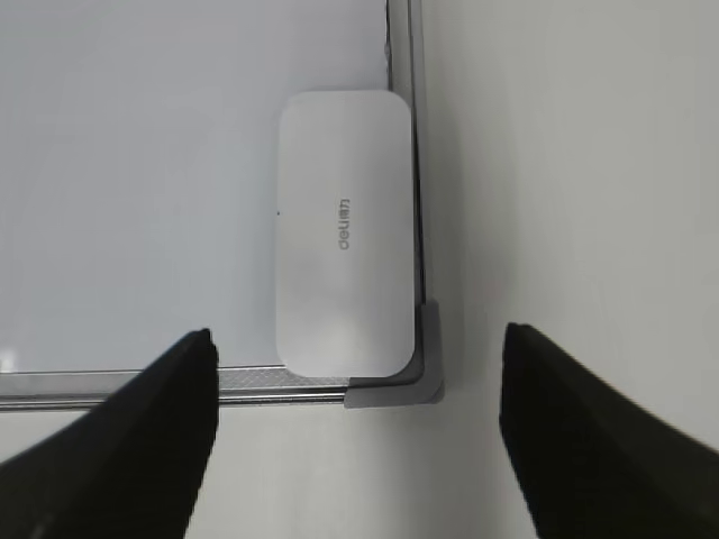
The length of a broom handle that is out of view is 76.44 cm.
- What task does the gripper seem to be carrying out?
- picking up or placing an object
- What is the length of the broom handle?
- 76.44 cm
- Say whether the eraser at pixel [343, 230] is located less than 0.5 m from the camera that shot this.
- Yes
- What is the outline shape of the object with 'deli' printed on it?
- rectangle with rounded corners
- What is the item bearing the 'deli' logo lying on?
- the corner of a framed board
